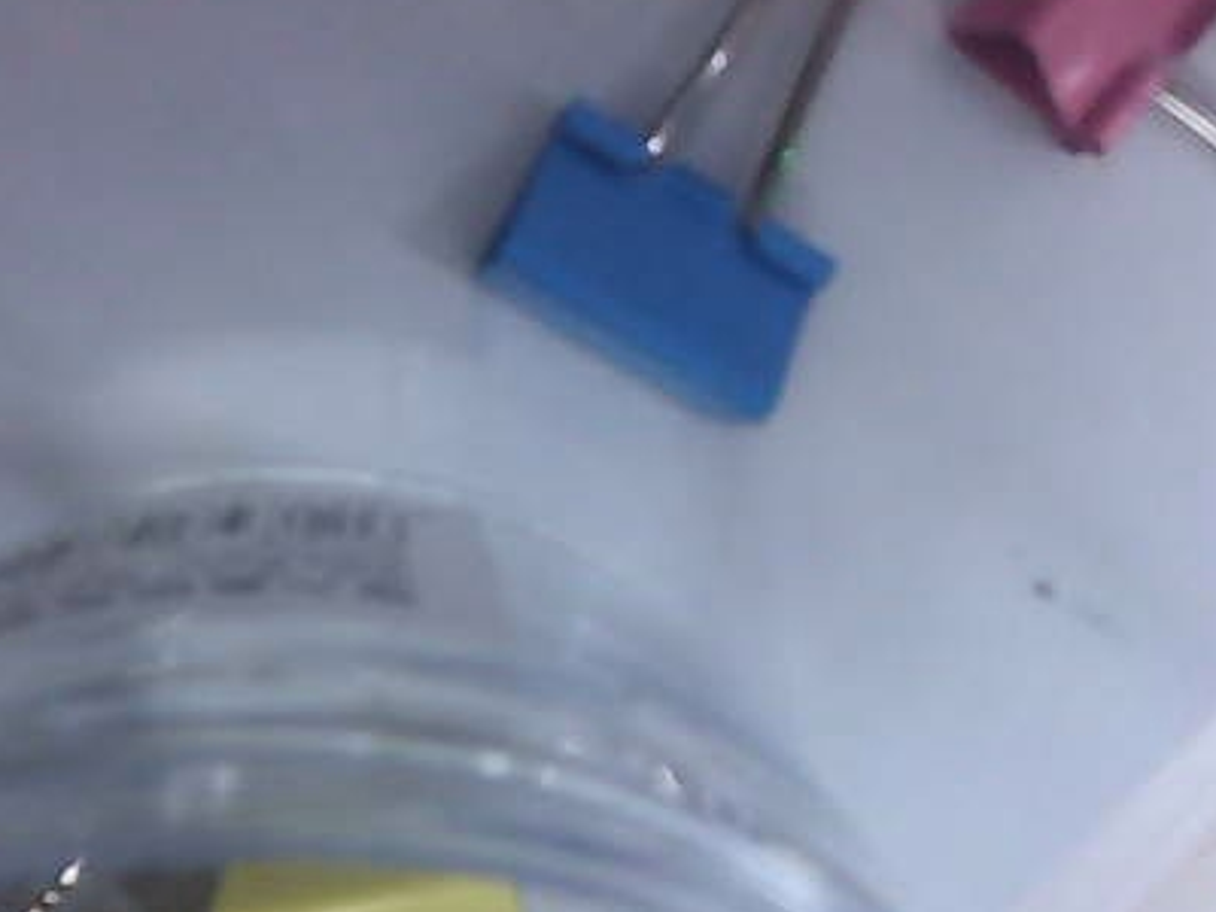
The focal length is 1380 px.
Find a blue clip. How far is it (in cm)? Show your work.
Pixel: (627, 247)
Opposite edges: (528, 185), (794, 345)
Size in the image = sqrt((794 - 528)^2 + (345 - 185)^2) = 310 px
Actual size: about 2.5 cm
Depth = focal length * actual size / size in the image = 1380 * 2.5 / 310 = 11.1 cm
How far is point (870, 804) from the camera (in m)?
0.135
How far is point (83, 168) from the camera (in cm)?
11.0
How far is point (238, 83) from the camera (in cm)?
11.0
